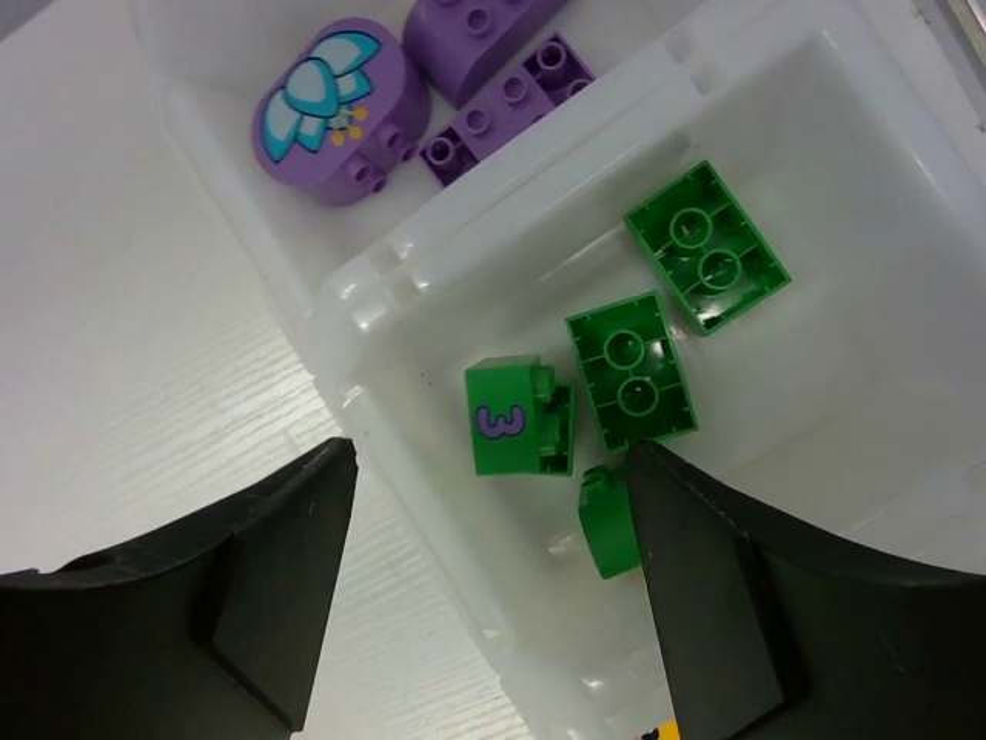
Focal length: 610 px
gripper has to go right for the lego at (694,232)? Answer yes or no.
yes
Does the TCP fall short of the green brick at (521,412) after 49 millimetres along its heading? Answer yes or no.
no
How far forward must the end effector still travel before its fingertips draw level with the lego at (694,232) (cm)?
The lego at (694,232): 8.3 centimetres.
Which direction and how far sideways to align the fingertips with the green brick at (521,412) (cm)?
Probably 1.0 centimetres right.
